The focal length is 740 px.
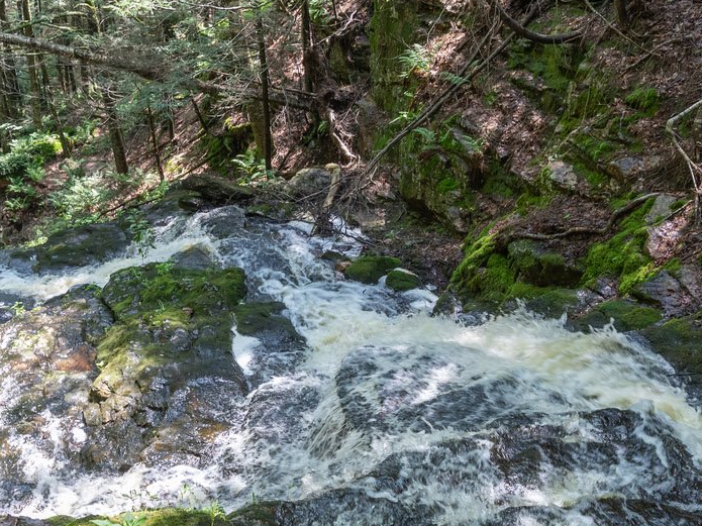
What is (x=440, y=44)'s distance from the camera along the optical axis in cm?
1213

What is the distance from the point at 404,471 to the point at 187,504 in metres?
1.88

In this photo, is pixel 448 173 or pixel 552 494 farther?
pixel 448 173

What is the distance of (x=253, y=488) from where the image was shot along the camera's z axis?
20.8 ft

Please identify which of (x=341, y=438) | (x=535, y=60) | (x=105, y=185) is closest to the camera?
(x=341, y=438)

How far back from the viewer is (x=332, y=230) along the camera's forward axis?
40.4 feet

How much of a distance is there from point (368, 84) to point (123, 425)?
8615mm

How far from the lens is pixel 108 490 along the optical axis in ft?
21.5

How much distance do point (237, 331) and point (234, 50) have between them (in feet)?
22.6

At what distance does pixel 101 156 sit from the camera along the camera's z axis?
63.4 ft

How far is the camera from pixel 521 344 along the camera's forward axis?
25.2 feet

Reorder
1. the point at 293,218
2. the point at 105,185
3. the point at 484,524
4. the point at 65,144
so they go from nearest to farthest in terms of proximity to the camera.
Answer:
1. the point at 484,524
2. the point at 293,218
3. the point at 105,185
4. the point at 65,144

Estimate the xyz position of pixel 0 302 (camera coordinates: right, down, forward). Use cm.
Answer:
(-559, 61, 1146)

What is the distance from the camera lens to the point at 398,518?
5.36m

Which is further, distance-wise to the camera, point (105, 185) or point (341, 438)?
point (105, 185)

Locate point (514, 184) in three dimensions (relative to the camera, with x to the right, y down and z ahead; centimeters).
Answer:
(217, -108, 1001)

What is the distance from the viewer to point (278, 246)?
1168 cm

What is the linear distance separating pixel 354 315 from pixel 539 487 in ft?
13.8

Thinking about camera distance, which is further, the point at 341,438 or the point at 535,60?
the point at 535,60

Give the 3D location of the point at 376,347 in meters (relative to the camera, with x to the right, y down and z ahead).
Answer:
(0.26, 0.94, 8.35)

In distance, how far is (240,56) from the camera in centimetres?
1392

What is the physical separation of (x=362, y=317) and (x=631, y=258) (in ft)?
10.5

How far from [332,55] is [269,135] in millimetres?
2067
